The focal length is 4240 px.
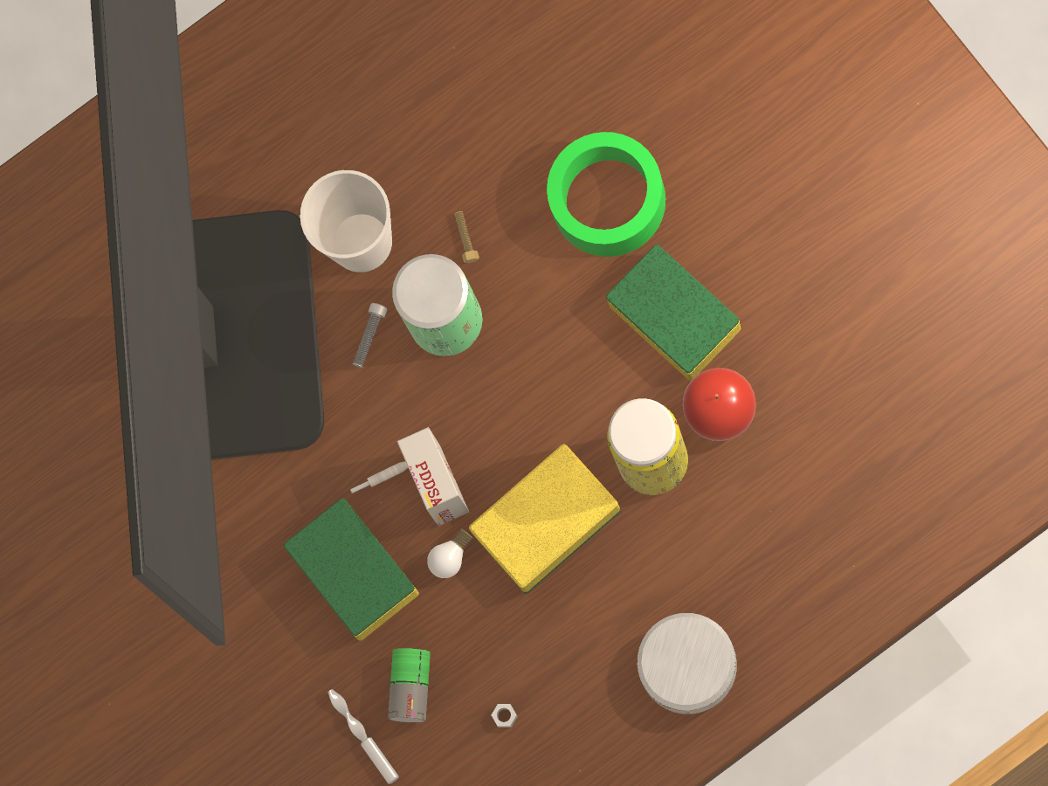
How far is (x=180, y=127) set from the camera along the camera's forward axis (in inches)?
144.33

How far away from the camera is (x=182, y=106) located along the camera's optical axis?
3688mm

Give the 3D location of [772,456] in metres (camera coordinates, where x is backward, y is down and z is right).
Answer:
(-3.737, 0.056, 0.219)

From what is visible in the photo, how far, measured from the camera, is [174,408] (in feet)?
11.374

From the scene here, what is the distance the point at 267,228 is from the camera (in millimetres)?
3815

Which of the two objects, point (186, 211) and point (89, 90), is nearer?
point (186, 211)

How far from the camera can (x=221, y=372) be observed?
3.793m

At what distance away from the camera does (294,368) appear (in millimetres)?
3787

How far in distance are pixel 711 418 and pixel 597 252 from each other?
0.641 ft

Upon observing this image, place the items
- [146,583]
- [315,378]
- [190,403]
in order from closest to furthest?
[146,583], [190,403], [315,378]

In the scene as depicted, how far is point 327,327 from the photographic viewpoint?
3.801 metres

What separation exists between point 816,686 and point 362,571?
40.8 centimetres

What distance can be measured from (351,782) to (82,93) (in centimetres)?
128.9

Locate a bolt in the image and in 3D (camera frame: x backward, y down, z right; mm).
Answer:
(369, 333), at (-3785, -53, -137)

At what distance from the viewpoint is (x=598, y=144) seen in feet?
12.338

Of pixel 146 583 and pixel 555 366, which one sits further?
pixel 555 366

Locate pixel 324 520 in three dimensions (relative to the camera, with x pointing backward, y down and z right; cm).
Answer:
(-372.9, 11.2, -17.5)

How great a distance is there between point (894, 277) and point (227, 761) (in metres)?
0.727
